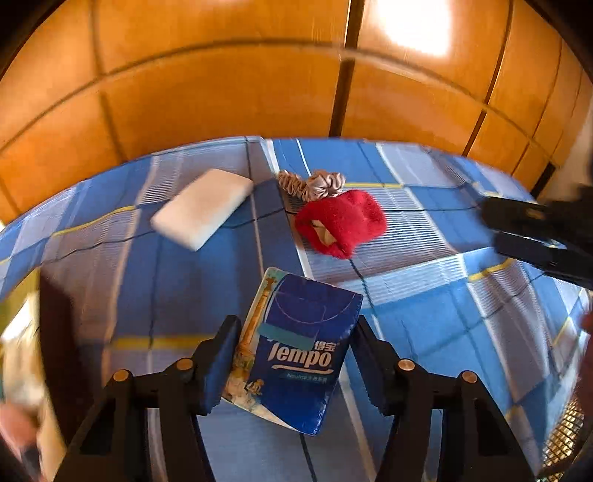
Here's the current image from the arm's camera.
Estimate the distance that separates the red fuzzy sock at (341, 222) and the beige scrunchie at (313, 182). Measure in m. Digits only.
0.040

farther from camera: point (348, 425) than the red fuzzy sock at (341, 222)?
no

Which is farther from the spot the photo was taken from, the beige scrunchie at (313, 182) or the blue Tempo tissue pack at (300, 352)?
beige scrunchie

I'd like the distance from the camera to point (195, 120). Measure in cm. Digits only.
29.7

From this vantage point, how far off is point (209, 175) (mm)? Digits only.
225

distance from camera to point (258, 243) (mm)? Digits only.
196

